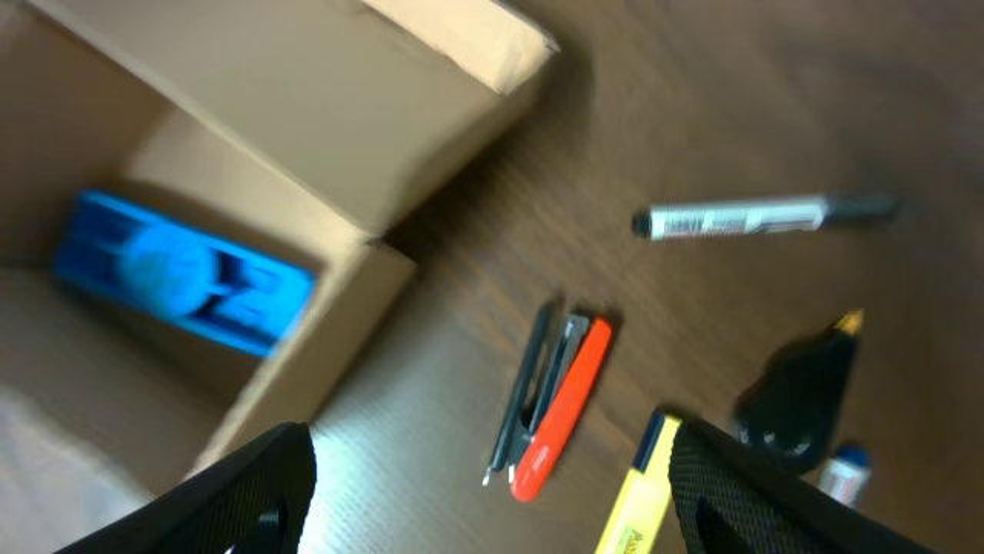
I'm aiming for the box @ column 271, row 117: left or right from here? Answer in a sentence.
Measured against the claw, the box @ column 271, row 117 lies left.
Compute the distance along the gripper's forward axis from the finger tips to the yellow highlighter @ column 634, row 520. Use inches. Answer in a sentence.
Moving straight along its axis, the tool tip reaches the level of the yellow highlighter @ column 634, row 520 after 4.6 inches.
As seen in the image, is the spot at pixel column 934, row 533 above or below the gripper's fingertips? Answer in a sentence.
The spot at pixel column 934, row 533 appears below the gripper's fingertips in the image.
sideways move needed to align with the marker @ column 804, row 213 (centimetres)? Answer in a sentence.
The left/right gap between the gripper fingers and the marker @ column 804, row 213 measures 17.2 centimetres to the right.
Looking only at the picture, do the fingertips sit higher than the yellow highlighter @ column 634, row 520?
Yes.
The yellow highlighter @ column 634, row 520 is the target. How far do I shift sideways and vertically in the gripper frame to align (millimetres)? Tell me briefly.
Shift 78 millimetres to the right and 159 millimetres down.
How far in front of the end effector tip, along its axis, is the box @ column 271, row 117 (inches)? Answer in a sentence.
For the fingertips to be even with the box @ column 271, row 117, the arm must advance 5.8 inches.
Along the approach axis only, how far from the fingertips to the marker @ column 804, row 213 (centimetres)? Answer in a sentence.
The gripper's remaining advance to be level with the marker @ column 804, row 213 is 19.0 centimetres.
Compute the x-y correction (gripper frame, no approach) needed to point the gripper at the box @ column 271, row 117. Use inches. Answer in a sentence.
The gripper should go 3.7 inches to the left and 1.7 inches up.
